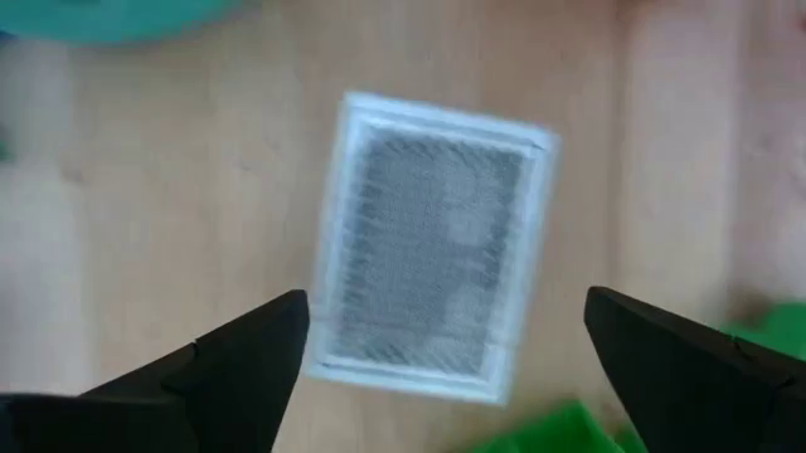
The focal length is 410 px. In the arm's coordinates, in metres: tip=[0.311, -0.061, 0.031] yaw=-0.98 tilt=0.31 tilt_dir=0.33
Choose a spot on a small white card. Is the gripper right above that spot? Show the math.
Small white card: pixel (432, 247)
Where the gripper would land: (425, 277)
Offset right in the picture ≈ 0.002 m
Offset up in the picture ≈ 0.011 m
Picture right, in the arm's axes = (cos(yaw), sin(yaw)) = (cos(-0.98), sin(-0.98)) = (0.557, -0.830)
Picture up, in the arm's axes = (-sin(yaw), cos(yaw)) = (0.830, 0.557)
Move = offset right · picture right + offset up · picture up = 0.002 · (0.557, -0.830) + 0.011 · (0.830, 0.557) = (0.010, 0.004) m
New position = tip + move = (0.311, -0.061) + (0.010, 0.004) = (0.321, -0.057) m
Distance to move = √(0.010² + 0.004²) = 0.011 m
Lined up (within 0.02 m)? 0.011 < 0.02, so yes
